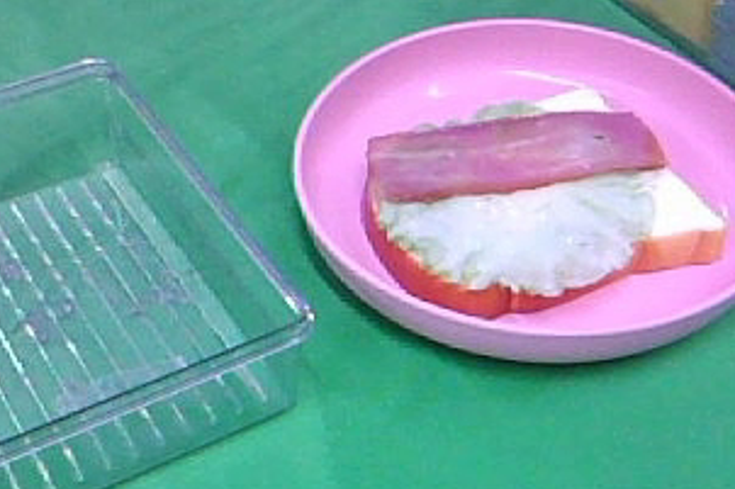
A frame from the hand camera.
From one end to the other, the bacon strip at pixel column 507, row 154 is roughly 4.9 in.
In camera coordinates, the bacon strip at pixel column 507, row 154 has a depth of 20.3 in.
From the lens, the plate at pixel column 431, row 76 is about 22.6 in away.
